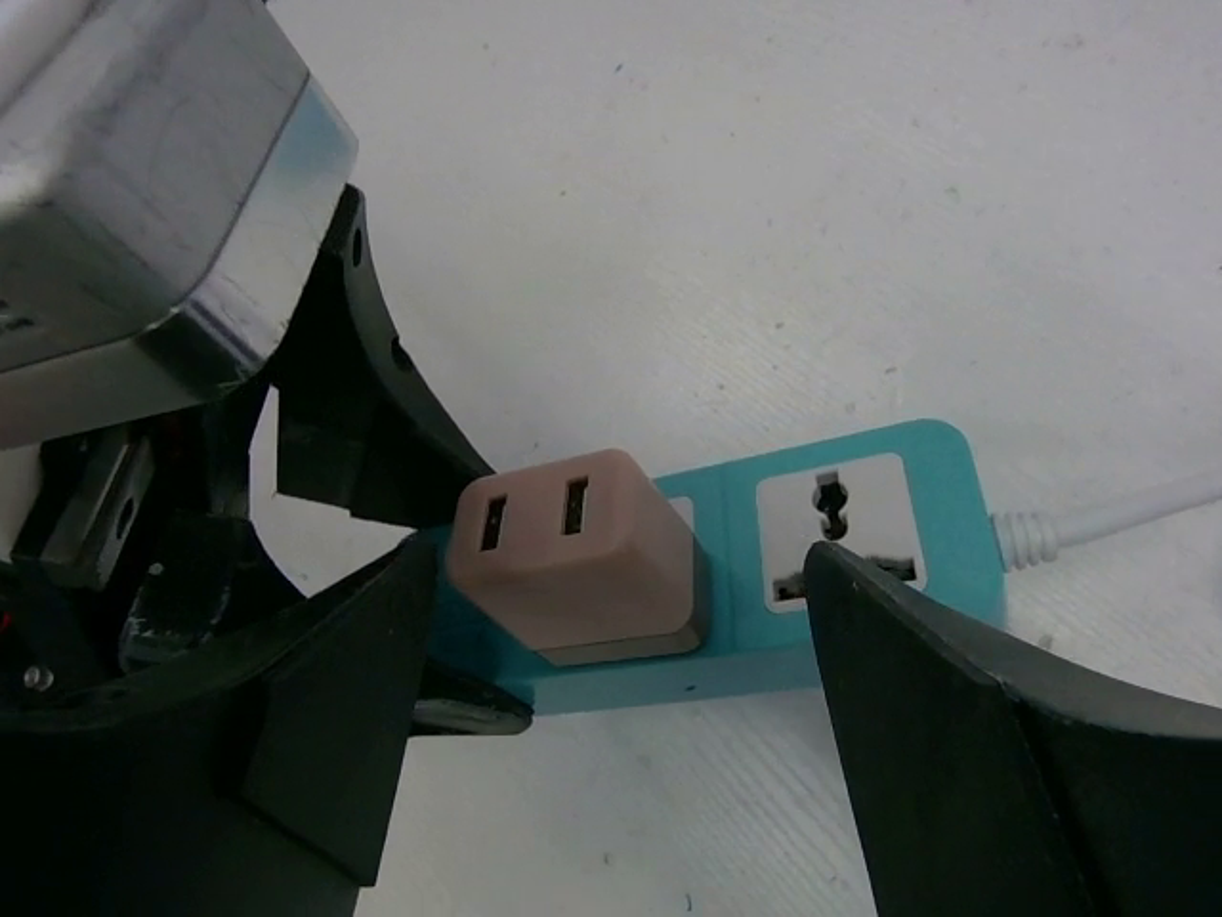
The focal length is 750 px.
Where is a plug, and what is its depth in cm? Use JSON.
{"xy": [569, 549], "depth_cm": 13.5}
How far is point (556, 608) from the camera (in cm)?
14.7
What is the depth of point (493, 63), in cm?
36.3
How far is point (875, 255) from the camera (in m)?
0.275
